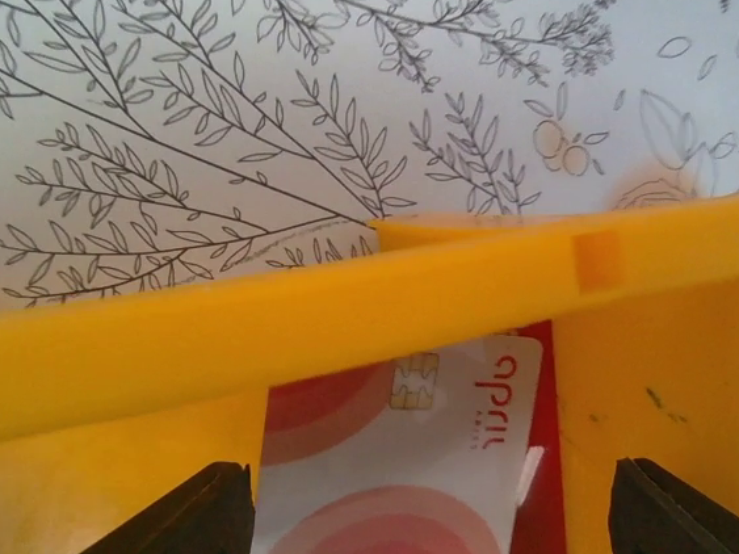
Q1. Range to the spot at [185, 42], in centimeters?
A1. 12.1cm

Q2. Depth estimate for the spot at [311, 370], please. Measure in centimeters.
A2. 5.4cm

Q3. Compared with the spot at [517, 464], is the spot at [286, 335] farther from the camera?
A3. Nope

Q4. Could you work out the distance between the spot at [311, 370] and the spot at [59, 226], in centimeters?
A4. 8.7cm

